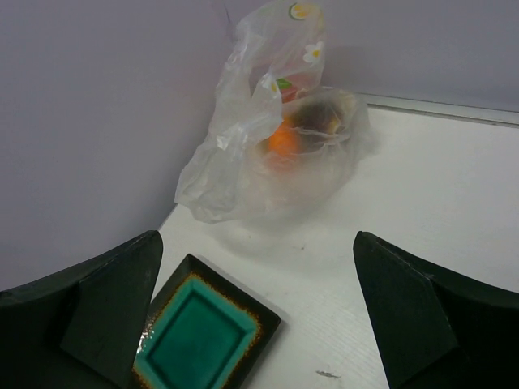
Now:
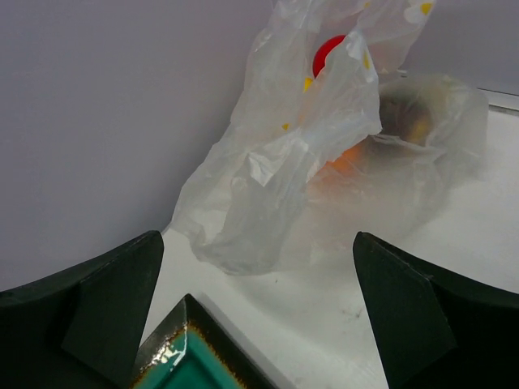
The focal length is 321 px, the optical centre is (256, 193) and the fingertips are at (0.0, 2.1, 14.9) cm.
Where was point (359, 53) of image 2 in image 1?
[268, 84]
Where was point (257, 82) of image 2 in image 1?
[219, 103]
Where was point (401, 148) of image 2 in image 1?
[317, 136]
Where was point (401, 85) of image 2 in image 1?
[315, 97]
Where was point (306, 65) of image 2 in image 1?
[246, 91]
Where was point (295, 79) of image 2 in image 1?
[241, 99]
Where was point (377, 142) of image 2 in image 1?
[301, 134]
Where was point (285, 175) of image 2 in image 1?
[234, 144]
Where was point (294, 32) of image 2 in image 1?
[235, 75]
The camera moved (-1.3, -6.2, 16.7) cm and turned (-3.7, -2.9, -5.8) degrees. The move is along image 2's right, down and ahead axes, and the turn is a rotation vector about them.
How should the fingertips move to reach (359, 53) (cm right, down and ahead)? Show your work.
Match in image 1: (268, 84)
Lens distortion: small
Corrected for the turn = (268, 84) rotated by (3.7, 2.9, 5.8) degrees = (297, 63)
Disparity in x = 297 − 359 = -62 px
Pixels from centre = 297 − 256 = 41 px
Depth = (focal length × move right − pixels from centre × move ahead) ÷ disparity = (321 × (-1.3) − 41 × 16.7) ÷ (-62) = (-417.3 − 684.7) ÷ (-62) = -1102 ÷ (-62) = 17.8 cm
Right of the camera = (x − centre x) × depth ÷ focal length = (359 − 256) × 17.8 ÷ 321 = 5.7 cm
Down from the camera = (y − centre y) × depth ÷ focal length = (53 − 193) × 17.8 ÷ 321 = -7.8 cm
Offset = (right, down, depth) − fingertips = (5.7, -7.8, 17.8) − (0.0, 2.1, 14.9) = (5.7, -9.9, 2.9) cm
Between the fingers? no
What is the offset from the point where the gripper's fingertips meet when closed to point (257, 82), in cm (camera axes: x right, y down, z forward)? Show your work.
Match in image 1: (219, 103)
Lens distortion: small
Corrected for the turn = (219, 103) rotated by (3.7, 2.9, 5.8) degrees = (245, 78)
Disparity in x = 245 − 257 = -12 px
Pixels from centre = 245 − 256 = -11 px
Depth = (focal length × move right − pixels from centre × move ahead) ÷ disparity = (321 × (-1.3) − (-11) × 16.7) ÷ (-12) = (-417.3 − (-183.7)) ÷ (-12) = -233.6 ÷ (-12) = 19.5 cm
Right of the camera = (x − centre x) × depth ÷ focal length = (257 − 256) × 19.5 ÷ 321 = 0.1 cm
Down from the camera = (y − centre y) × depth ÷ focal length = (82 − 193) × 19.5 ÷ 321 = -6.7 cm
Offset = (right, down, depth) − fingertips = (0.1, -6.7, 19.5) − (0.0, 2.1, 14.9) = (0.1, -8.8, 4.6) cm
Between the fingers? no
